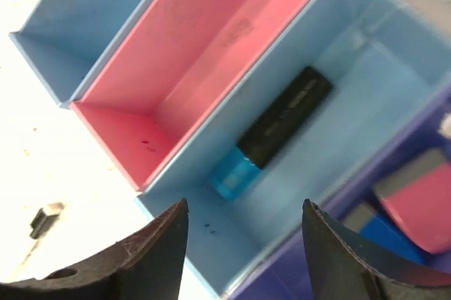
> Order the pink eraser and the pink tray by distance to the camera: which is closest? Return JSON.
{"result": "pink eraser"}
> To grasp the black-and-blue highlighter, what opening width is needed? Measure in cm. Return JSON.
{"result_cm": 2.5}
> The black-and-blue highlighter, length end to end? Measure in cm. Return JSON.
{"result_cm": 10.5}
